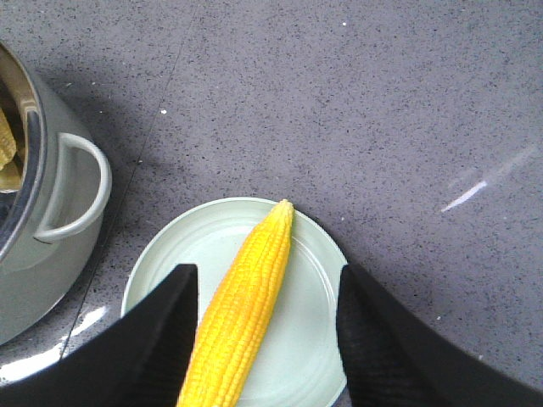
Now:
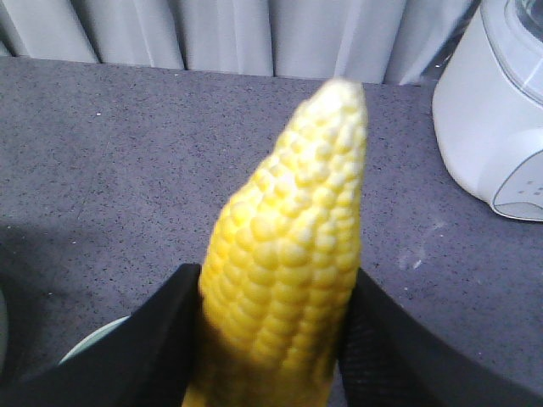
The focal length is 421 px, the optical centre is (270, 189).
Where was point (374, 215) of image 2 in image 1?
[483, 136]
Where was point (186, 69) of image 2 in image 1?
out of view
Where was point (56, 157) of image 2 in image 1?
[142, 12]
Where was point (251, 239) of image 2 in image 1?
moved
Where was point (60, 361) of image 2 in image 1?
[153, 230]
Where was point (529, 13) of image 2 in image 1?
out of view
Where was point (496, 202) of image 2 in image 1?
out of view
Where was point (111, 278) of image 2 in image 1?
[203, 156]
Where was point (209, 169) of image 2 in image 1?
[309, 55]
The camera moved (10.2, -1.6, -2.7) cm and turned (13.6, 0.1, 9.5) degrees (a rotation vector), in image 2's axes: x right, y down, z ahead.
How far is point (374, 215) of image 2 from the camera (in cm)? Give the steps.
Match in image 1: (483, 136)
Lens distortion: small
Corrected for the turn = (483, 136) rotated by (-13.6, -0.1, -9.5) degrees = (476, 202)
Disparity in x = 476 − 374 = 102 px
Pixels from centre = 476 − 270 = 206 px
Depth = (focal length × move right − pixels from centre × move ahead) ÷ disparity = (421 × 10.2 − 206 × (-2.7)) ÷ 102 = (4294.2 − (-556.2)) ÷ 102 = 4850.4 ÷ 102 = 47.6 cm
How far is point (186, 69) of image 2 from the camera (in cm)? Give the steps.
Match in image 1: out of view, so can't triangulate
Depth by eye ≈ 61.6 cm
